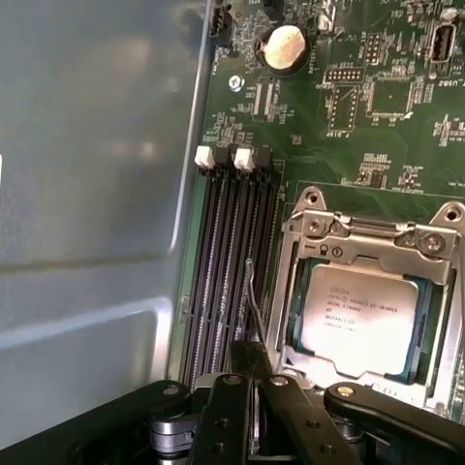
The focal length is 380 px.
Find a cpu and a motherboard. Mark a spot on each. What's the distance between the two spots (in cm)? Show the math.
Cpu: at (356, 316), depth ≈ 15.6 cm
Motherboard: at (373, 108), depth ≈ 16.0 cm
Gap across the image ≈ 8.7 cm
Depth gap = 16.0 − 15.6 = 0.4 cm
Straight-line distance = √(gap across the image² + depth gap²) = √(8.7² + 0.4²) = 8.7 cm
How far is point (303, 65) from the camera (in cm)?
17.3
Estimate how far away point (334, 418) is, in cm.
10.3
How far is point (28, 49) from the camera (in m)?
0.11
